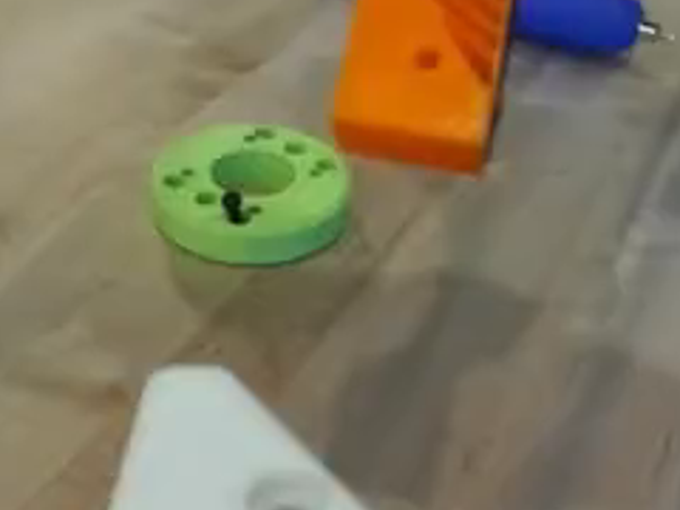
Relative to the camera, the flat green disc at pixel (x=250, y=188) is deeper than the held wedge at pixel (x=420, y=69) by 24.5cm.
A straight line from the flat green disc at pixel (x=250, y=188) to the held wedge at pixel (x=420, y=69) would be 25.2cm long.
The distance from the camera to the spot at pixel (x=55, y=491) comes out to 34.9cm.
From the viewpoint of this photo, the spot at pixel (x=29, y=140) is 51.3cm away.
Measured point to point, the spot at pixel (x=29, y=140) and the spot at pixel (x=55, y=491) are 21.9cm apart.
The spot at pixel (x=94, y=72) and the spot at pixel (x=89, y=423) are 25.4cm apart.
